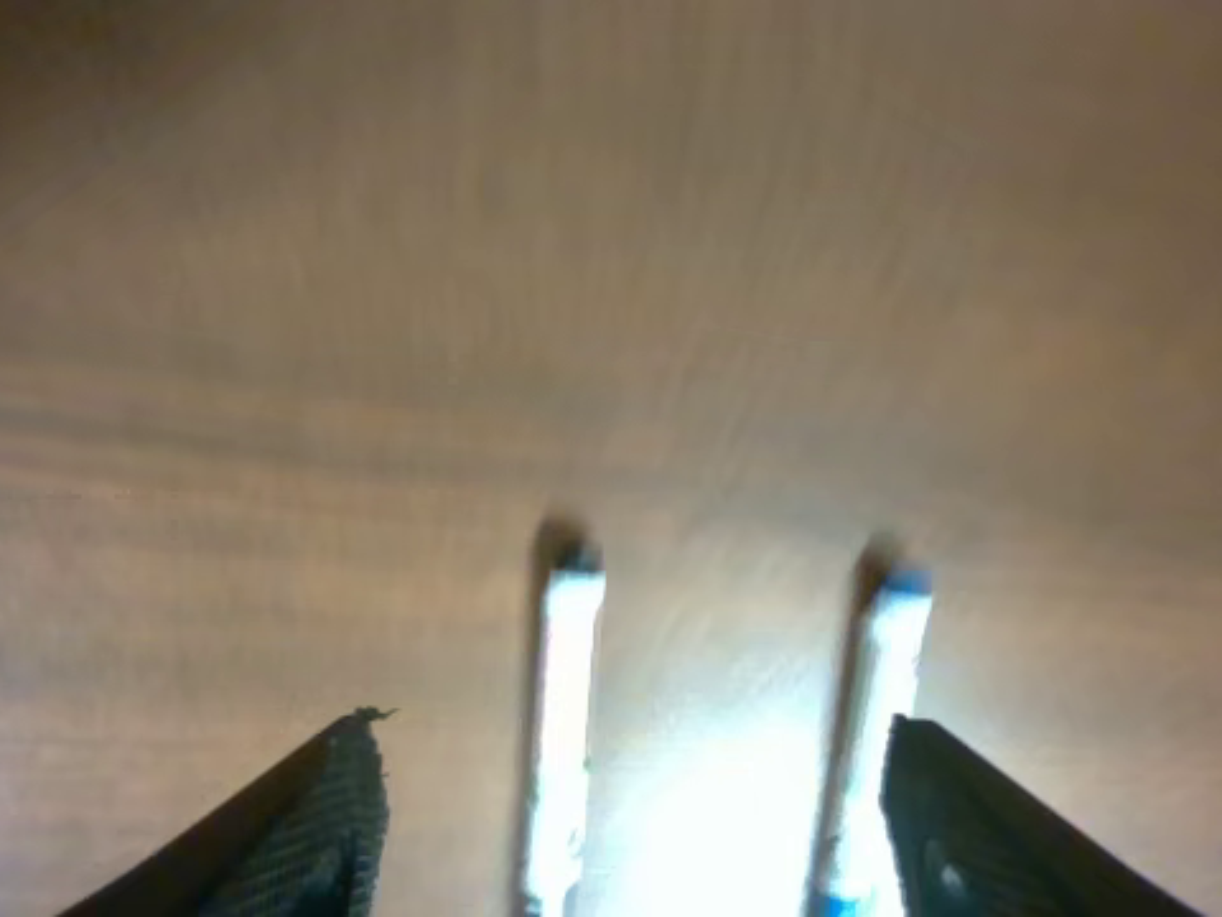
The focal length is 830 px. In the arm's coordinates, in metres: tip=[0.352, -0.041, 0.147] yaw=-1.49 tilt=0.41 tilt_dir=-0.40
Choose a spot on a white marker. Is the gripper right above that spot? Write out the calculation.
White marker: at (576, 587)
Going straight down, the gripper lands at: (538, 541)
Error right in the image: about 0.010 m
Error up in the image: about -0.012 m
Image right, in the arm's axes = (cos(yaw), sin(yaw)) = (cos(-1.49), sin(-1.49)) = (0.081, -0.997)
Image up, in the arm's axes = (-sin(yaw), cos(yaw)) = (0.997, 0.081)
Move = error right * image right + error up * image up = 0.010 * (0.081, -0.997) + (-0.012) * (0.997, 0.081) = (-0.011, -0.011) m
Target = tip + move = (0.352, -0.041) + (-0.011, -0.011) = (0.341, -0.052) m
Distance to move = sqrt((-0.011)^2 + (-0.011)^2) = 0.016 m
Lined up (within 0.02 m)? 0.016 < 0.02, so yes
